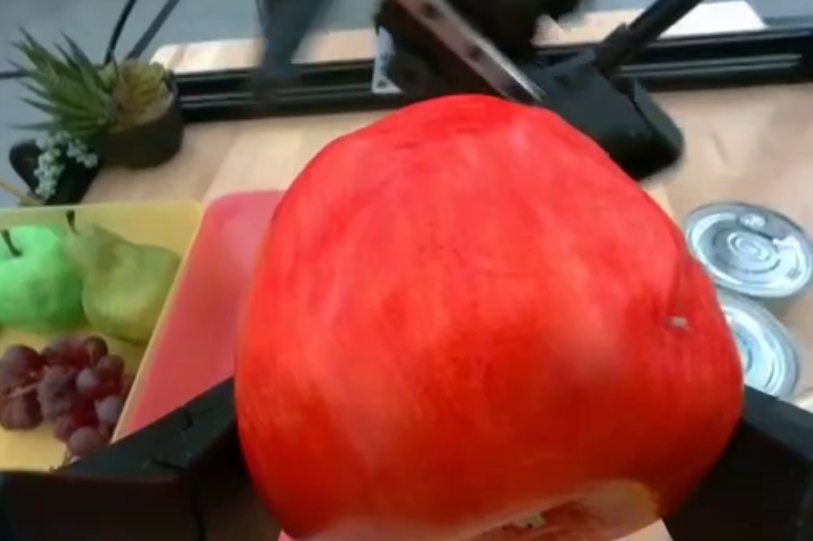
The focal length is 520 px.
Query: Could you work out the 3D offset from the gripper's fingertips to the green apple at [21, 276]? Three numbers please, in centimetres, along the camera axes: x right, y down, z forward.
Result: (-27.1, -1.3, 23.3)
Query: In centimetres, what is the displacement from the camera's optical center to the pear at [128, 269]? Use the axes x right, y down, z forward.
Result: (-18.5, 0.2, 33.6)
